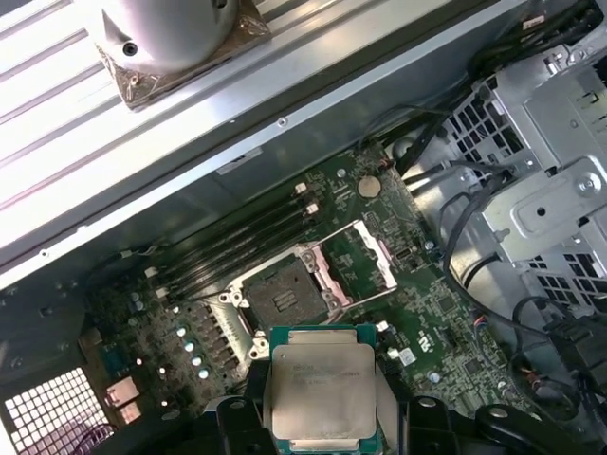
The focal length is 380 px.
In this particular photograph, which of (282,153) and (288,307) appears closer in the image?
(282,153)

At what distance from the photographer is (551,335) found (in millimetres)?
275

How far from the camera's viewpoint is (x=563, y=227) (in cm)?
25.1

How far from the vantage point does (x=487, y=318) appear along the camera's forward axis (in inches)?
13.18

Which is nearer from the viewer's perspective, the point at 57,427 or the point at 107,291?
the point at 57,427

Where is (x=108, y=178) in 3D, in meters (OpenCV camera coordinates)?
(-0.189, -0.052, 0.368)

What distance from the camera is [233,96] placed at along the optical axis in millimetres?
372

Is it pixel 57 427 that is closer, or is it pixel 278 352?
pixel 278 352

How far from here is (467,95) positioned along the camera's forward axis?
0.299 metres

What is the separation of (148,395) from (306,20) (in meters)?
0.384

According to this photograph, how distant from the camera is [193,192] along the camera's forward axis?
0.793ft

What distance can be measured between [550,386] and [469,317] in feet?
0.272

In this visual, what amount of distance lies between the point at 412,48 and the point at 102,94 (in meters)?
0.319

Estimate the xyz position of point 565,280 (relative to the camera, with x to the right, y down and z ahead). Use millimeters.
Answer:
(211, 39, 297)

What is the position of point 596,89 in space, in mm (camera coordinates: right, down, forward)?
(203, -98, 257)

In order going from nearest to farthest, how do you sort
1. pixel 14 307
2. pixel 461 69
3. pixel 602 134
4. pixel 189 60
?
pixel 14 307
pixel 602 134
pixel 461 69
pixel 189 60

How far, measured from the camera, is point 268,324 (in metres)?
0.326

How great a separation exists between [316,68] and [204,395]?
0.323 m

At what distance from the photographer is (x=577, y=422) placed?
0.313m

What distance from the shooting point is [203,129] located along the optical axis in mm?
369

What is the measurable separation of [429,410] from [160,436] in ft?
0.243

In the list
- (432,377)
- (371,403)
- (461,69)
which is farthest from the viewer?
(432,377)

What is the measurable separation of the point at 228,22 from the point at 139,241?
0.223 metres
